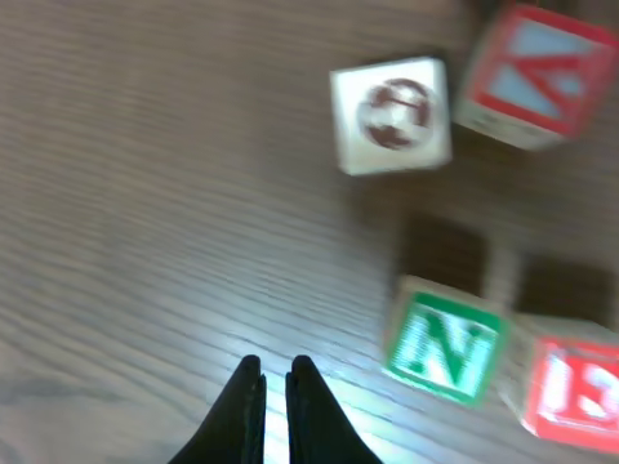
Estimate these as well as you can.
Tell me how far into the scene the spot at pixel 312,199 sits, measured from the camera.
(1) 28.5 cm (2) 50.2 cm (3) 16.2 cm (4) 9.2 cm
3
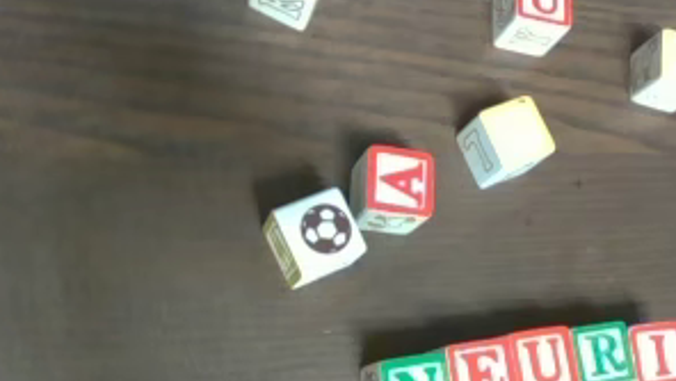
Tell me how far into the scene the spot at pixel 441,14 sits, measured from the camera.
(1) 21.4 cm (2) 39.0 cm
2
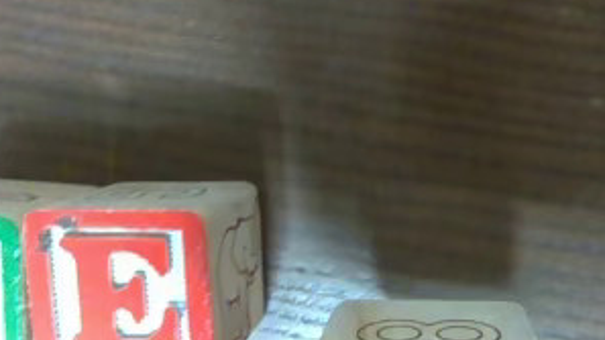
Tell me how far into the scene the spot at pixel 548,273 sits, measured from the camera.
(1) 12.5 cm (2) 6.3 cm (3) 24.5 cm (4) 48.4 cm
1
